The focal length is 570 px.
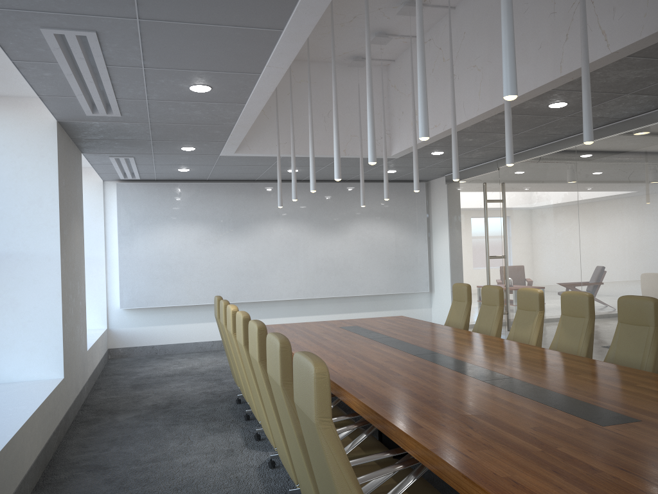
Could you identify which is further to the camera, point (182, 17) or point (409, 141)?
point (409, 141)

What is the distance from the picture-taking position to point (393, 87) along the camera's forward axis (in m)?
9.32

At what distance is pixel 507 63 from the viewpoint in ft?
9.40

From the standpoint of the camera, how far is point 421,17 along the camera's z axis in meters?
3.84

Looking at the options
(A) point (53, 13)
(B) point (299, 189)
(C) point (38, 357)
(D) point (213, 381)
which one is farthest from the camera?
(B) point (299, 189)

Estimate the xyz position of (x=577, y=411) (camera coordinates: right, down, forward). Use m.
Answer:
(1.46, 0.97, 3.36)

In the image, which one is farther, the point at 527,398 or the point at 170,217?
the point at 170,217

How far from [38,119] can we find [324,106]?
4.33 m

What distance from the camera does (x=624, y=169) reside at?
7500mm

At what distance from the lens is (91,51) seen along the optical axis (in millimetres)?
4659

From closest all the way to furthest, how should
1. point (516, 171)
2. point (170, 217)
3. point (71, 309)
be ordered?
point (71, 309), point (516, 171), point (170, 217)

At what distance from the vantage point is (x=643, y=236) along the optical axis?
7.23 meters

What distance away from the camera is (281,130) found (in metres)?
8.99

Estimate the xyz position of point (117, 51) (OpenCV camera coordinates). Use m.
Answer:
(-1.64, -1.51, 4.42)

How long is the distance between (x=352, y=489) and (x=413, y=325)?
5.33 meters

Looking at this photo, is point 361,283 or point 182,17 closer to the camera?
point 182,17

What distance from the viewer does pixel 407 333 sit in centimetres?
689

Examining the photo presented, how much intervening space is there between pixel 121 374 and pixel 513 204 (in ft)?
24.0

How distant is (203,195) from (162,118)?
16.8 feet

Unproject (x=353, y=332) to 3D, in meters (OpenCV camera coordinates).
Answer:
(0.30, 1.07, 7.12)

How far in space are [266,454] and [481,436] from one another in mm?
2978

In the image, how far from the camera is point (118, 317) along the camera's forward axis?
11262 mm

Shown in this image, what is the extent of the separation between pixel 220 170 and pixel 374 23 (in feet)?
13.6
